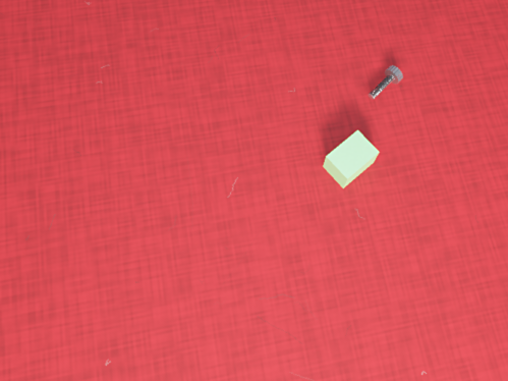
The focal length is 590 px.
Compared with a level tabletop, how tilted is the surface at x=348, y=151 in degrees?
Approximately 0°.
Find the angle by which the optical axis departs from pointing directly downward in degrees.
Approximately 17°.
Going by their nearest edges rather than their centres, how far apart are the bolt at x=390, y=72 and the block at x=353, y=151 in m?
Approximately 0.037 m.
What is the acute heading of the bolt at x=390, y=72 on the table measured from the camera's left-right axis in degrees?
Approximately 44°.
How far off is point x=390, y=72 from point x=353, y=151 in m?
Approximately 0.080 m.
